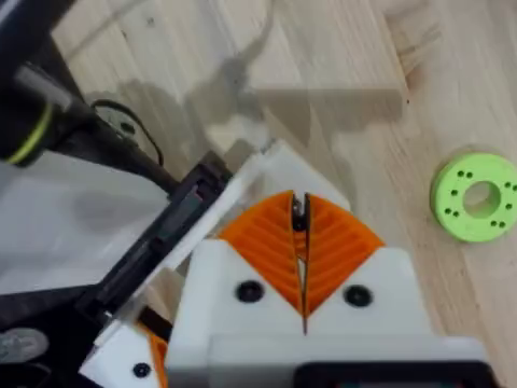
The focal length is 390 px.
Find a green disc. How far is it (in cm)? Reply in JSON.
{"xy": [476, 220], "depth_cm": 38.7}
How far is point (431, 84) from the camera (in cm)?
37.8
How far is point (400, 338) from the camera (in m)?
0.110
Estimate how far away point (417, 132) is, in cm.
38.7
